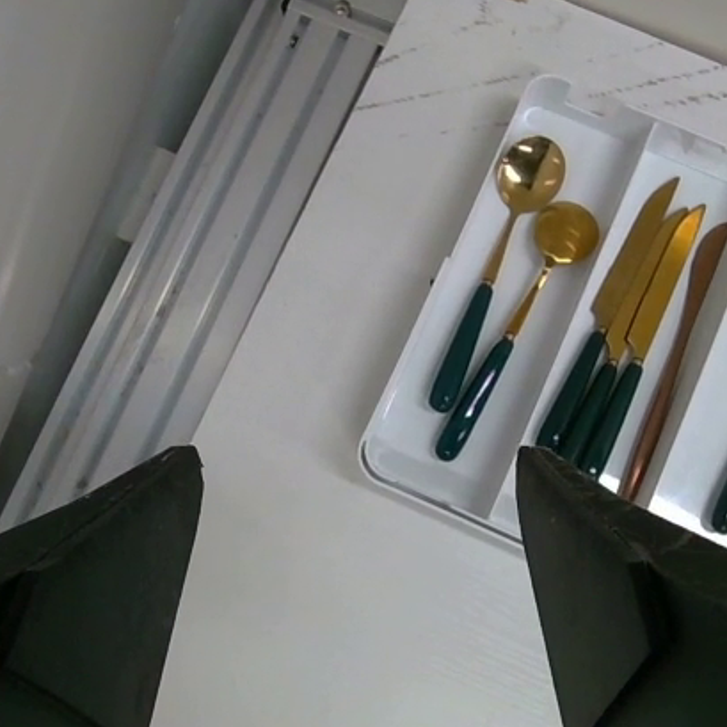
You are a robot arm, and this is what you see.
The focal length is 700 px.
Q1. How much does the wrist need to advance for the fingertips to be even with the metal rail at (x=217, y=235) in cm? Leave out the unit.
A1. 28.9

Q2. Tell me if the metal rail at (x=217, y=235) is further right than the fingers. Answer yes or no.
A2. no

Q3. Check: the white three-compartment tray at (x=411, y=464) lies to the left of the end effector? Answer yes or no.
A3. no

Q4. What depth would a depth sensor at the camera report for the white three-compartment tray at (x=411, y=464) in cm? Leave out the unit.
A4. 42.2

